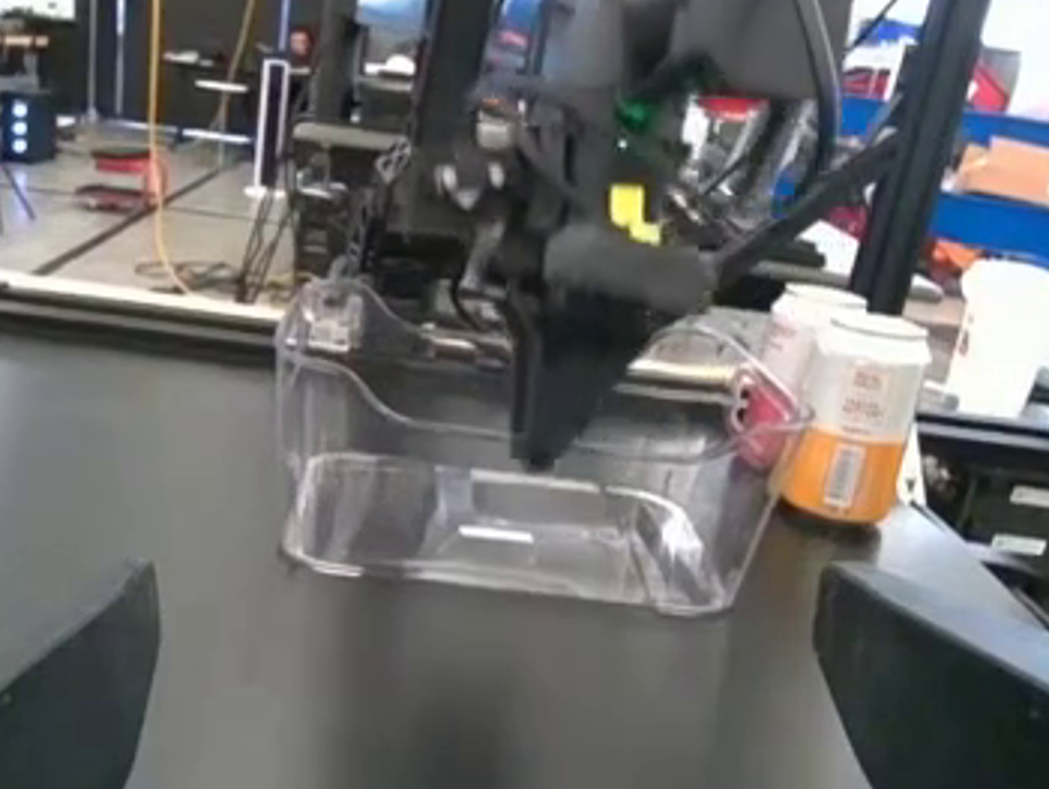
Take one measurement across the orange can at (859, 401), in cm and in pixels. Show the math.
True size ~ 13.5 cm
Edges: (833, 520), (879, 316)
Size in the image = sqrt((879 - 833)**2 + (520 - 316)**2) = 209 px
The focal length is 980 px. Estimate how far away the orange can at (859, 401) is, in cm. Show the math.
Distance = focal length * true size / size in the image = 980 * 13.5 / 209 = 63.3 cm
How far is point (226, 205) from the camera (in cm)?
429.8
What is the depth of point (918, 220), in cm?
70.3
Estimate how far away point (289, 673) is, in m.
0.403
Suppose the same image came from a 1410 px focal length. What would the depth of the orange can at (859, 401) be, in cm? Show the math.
Distance = focal length * true size / size in the image = 1410 * 13.5 / 209 = 91.1 cm
